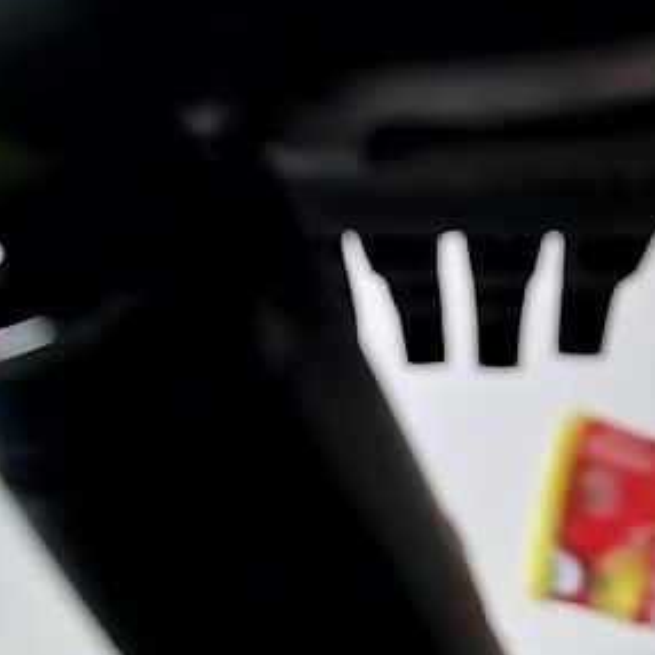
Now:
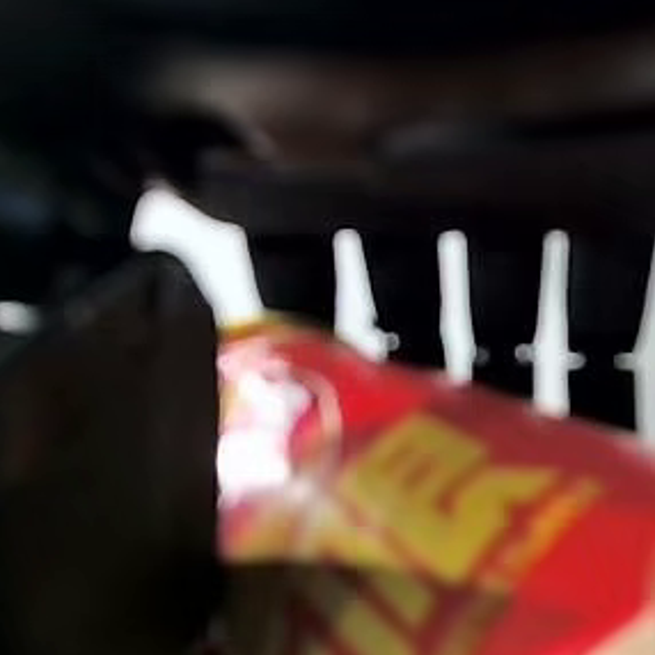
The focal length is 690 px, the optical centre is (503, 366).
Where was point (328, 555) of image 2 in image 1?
out of view
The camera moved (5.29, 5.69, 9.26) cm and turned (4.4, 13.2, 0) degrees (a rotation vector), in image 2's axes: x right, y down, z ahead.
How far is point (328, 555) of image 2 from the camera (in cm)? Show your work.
Same point in image 1: out of view, so can't triangulate
Depth by eye ≈ 7.8 cm
